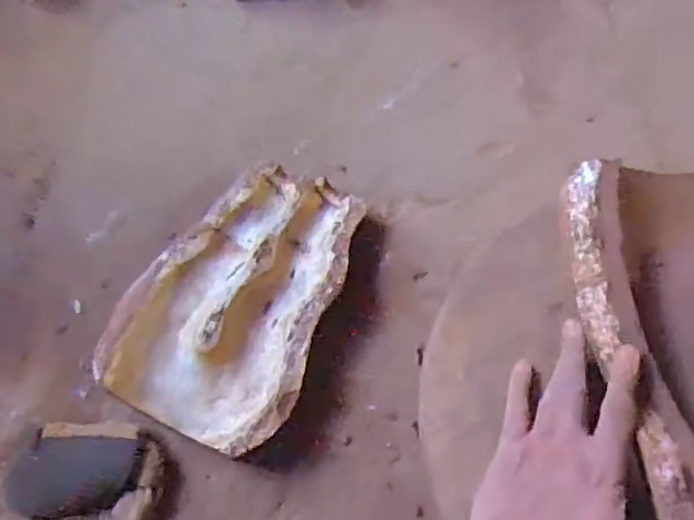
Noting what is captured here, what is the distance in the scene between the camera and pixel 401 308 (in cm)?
78.1

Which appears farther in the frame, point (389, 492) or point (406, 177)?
point (406, 177)

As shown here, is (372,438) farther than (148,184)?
No

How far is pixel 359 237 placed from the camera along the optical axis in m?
0.779

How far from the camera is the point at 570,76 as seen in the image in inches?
39.07

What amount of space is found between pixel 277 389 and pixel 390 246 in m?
0.231

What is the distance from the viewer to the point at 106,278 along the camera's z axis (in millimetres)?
806

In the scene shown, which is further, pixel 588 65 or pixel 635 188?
pixel 588 65

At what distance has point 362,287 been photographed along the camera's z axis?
775 millimetres

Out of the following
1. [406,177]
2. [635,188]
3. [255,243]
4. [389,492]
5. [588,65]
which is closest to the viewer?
[635,188]

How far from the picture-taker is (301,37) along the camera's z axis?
1014mm

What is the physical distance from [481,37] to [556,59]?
0.423 ft

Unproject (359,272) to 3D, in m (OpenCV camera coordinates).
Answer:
(0.015, 0.015, 0.777)

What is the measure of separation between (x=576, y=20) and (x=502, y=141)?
28.7 centimetres

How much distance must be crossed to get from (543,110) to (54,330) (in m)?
0.761

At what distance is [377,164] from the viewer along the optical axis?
897 mm

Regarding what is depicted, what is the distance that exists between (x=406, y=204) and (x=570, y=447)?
0.494 metres

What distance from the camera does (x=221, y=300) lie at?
28.24 inches

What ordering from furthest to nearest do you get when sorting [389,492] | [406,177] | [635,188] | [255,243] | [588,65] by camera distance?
[588,65], [406,177], [255,243], [389,492], [635,188]

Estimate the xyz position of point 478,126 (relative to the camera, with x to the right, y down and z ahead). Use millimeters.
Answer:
(198, -202, 934)

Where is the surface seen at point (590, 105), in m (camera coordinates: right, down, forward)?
(0.384, -0.244, 0.971)

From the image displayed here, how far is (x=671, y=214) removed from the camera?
0.497 m

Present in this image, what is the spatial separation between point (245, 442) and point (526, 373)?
320 millimetres
